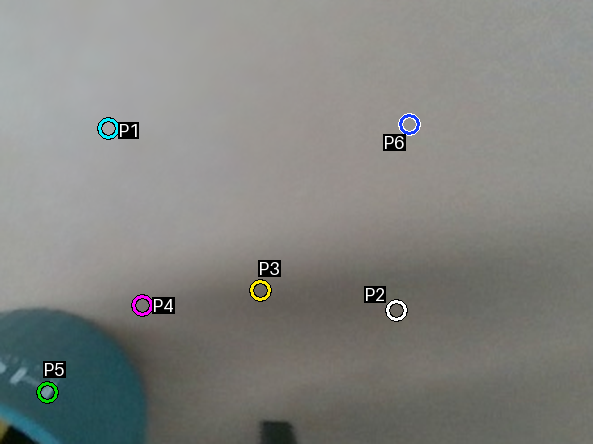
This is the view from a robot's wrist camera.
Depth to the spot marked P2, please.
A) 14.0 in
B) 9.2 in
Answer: B)
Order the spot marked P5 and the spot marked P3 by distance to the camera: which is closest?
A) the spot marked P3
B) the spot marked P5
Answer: B)
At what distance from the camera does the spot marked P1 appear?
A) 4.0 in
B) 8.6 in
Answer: B)
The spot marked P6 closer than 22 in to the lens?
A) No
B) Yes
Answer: B)
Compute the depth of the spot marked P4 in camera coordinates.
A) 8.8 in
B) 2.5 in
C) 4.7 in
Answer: A)
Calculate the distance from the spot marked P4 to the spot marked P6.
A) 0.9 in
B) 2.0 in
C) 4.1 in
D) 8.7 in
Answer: C)
